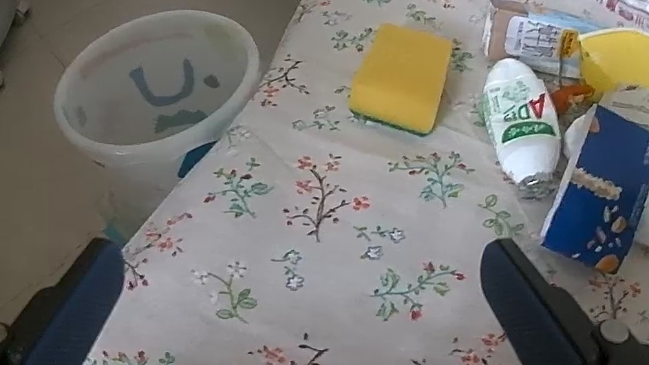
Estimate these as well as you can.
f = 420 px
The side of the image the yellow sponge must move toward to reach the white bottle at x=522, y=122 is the right.
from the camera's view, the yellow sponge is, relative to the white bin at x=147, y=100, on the right.
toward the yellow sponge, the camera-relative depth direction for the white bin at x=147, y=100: closer
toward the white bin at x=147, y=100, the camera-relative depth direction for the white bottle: farther
